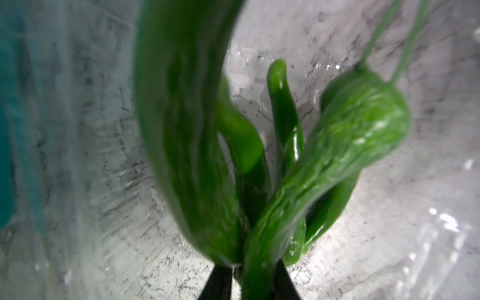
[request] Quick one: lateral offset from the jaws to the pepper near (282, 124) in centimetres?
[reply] 2.1 centimetres to the right.
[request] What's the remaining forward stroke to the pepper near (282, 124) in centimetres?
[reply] Close to 2.7 centimetres.
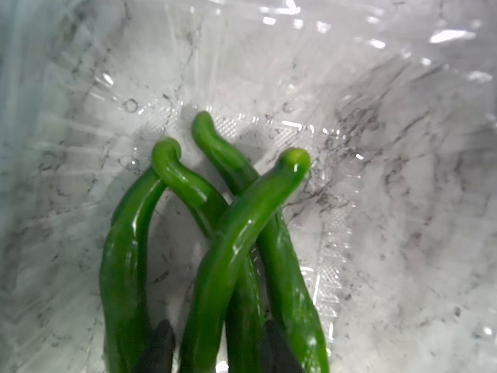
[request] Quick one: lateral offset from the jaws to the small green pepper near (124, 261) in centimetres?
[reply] 3.1 centimetres to the left.
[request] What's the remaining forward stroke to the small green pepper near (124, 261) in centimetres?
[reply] Close to 1.5 centimetres.
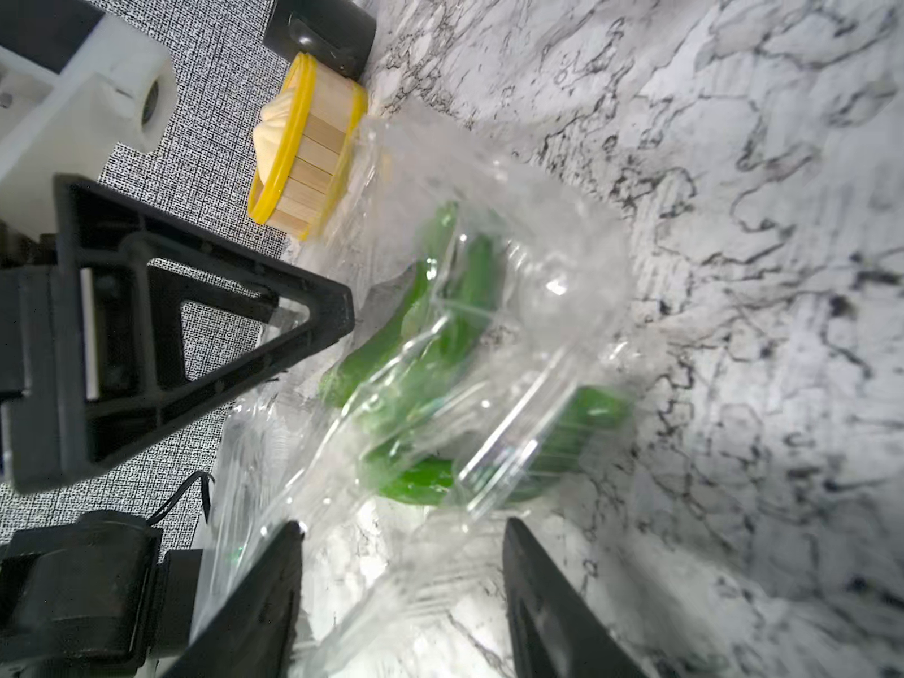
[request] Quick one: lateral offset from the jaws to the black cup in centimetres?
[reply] 7.7 centimetres to the left.
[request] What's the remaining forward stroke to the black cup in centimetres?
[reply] Close to 39.9 centimetres.
